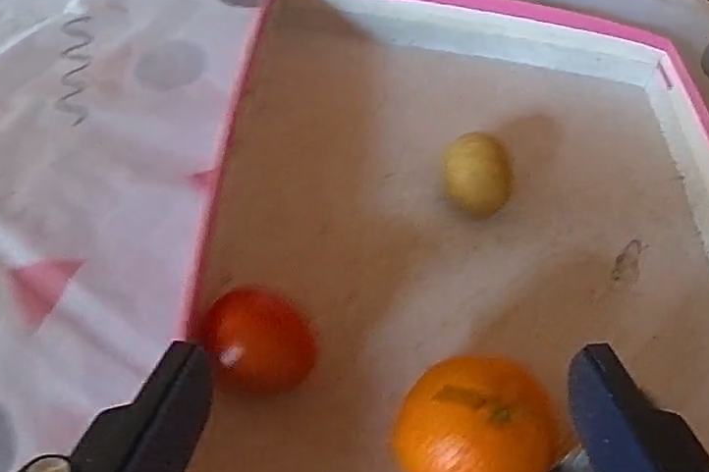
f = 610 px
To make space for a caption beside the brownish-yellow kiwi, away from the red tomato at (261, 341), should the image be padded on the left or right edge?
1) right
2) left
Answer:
1)
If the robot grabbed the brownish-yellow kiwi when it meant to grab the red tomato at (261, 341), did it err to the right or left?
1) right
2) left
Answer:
1)
